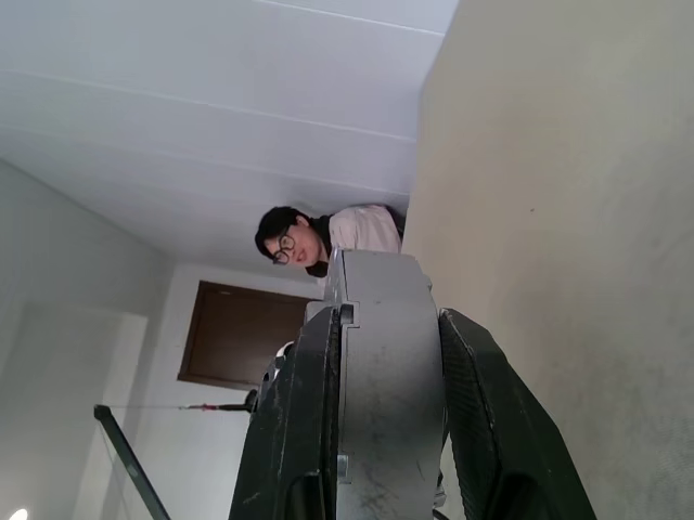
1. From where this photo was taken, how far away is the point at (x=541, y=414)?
The point at (x=541, y=414) sits about 6.9 centimeters away.
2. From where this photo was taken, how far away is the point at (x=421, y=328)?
The point at (x=421, y=328) sits about 9.6 centimeters away.
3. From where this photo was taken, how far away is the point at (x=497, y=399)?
The point at (x=497, y=399) sits about 7.1 centimeters away.
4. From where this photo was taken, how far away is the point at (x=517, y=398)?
The point at (x=517, y=398) sits about 7.2 centimeters away.
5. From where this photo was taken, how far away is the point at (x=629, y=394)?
The point at (x=629, y=394) sits about 17.5 centimeters away.
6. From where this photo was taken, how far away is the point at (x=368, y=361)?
The point at (x=368, y=361) sits about 9.2 centimeters away.
